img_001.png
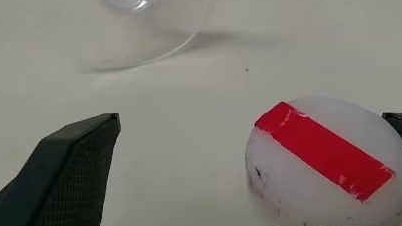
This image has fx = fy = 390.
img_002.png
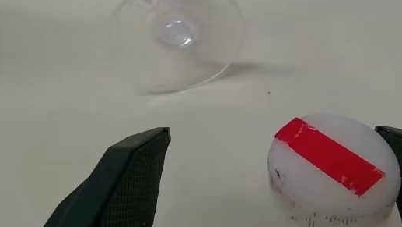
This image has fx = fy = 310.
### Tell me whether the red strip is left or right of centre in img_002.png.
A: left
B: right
B

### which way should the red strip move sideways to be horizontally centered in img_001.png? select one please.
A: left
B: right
A

